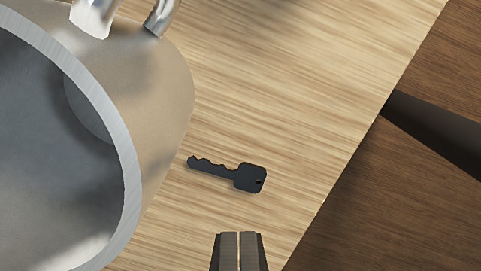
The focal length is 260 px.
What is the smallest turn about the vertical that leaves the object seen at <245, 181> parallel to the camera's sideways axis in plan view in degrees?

17 deg

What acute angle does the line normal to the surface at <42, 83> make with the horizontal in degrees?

5 deg

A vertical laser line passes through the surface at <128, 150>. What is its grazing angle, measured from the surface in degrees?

90 deg

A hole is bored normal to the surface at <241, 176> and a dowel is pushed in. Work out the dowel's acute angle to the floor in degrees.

90 deg

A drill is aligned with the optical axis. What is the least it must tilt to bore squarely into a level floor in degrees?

22 deg

